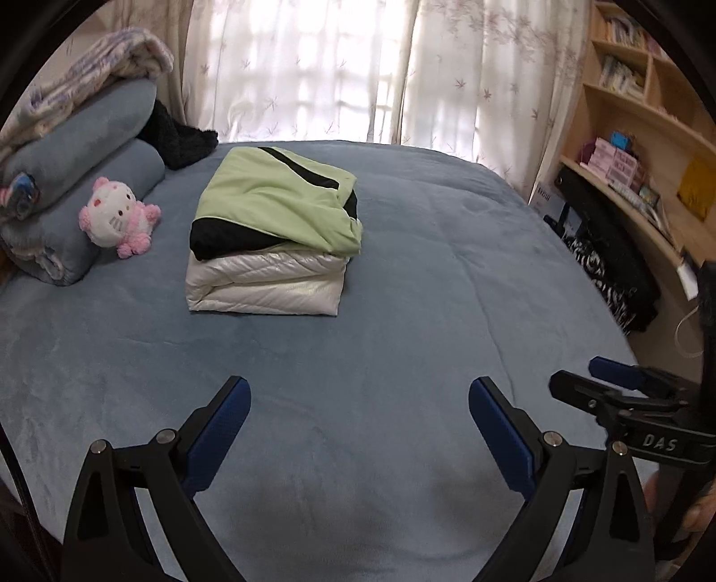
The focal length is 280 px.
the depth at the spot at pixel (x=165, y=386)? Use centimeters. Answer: The spot at pixel (x=165, y=386) sits about 33.7 cm away.
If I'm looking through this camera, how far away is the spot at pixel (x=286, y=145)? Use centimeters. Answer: 101.8 cm.
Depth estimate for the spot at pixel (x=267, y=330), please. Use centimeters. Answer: The spot at pixel (x=267, y=330) sits about 43.0 cm away.
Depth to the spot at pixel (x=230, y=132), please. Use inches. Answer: 39.4 in, roughly.
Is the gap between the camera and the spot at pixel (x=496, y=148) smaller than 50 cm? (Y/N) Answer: N
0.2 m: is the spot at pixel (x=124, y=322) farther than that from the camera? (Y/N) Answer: Y
